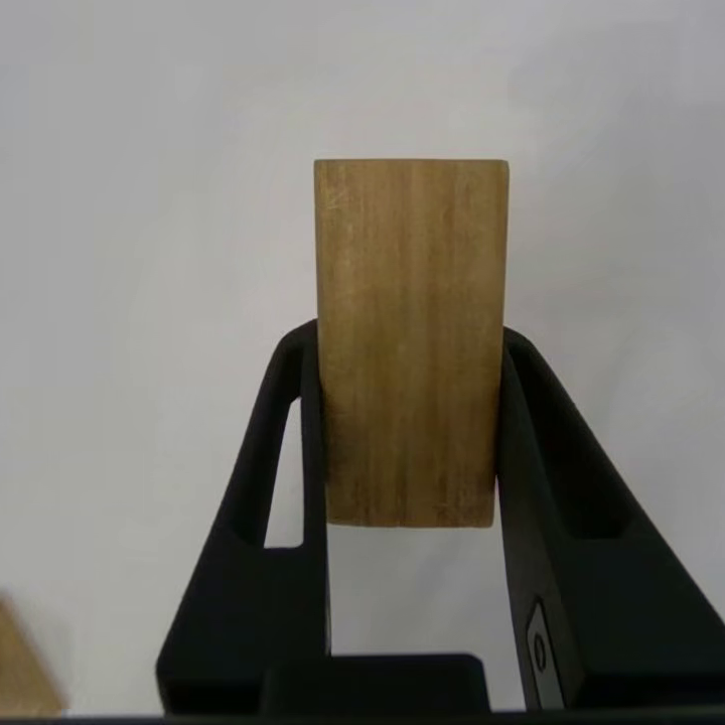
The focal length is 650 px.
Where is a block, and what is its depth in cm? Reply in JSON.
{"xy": [412, 214], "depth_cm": 9.9}
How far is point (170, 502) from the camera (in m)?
0.21
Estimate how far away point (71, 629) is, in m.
0.22
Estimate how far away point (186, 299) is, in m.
0.20
